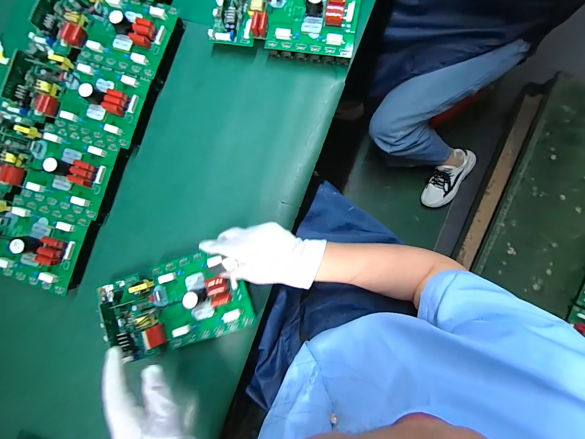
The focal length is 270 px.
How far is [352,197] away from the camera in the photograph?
3.667 feet

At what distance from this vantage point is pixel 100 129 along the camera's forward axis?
0.418 meters

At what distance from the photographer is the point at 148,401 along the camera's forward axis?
0.314 metres

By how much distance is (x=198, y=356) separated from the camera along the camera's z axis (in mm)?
431

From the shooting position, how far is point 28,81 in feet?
1.380

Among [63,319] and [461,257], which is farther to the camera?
[461,257]

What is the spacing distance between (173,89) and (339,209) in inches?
14.24

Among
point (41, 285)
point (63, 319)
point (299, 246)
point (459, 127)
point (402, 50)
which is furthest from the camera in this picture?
point (459, 127)

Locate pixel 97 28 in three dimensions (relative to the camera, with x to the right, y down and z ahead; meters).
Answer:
(-0.318, -0.310, 0.433)

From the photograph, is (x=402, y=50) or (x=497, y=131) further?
(x=497, y=131)

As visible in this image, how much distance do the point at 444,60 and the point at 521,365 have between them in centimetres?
67.6

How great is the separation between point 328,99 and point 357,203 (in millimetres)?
737

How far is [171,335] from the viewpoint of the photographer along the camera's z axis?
1.273 ft

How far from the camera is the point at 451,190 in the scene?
1.017m

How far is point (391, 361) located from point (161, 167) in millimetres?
431

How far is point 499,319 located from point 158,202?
18.11 inches

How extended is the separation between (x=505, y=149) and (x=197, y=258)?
111.2 centimetres

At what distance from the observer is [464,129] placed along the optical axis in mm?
1087

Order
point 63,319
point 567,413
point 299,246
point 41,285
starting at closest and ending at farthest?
point 567,413
point 299,246
point 41,285
point 63,319

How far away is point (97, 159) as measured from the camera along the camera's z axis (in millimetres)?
417

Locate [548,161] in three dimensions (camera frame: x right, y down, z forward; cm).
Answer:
(84.0, -18.9, 87.3)

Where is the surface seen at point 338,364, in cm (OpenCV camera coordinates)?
(5.6, 17.7, 32.6)

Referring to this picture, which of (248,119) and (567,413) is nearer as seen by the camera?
(567,413)
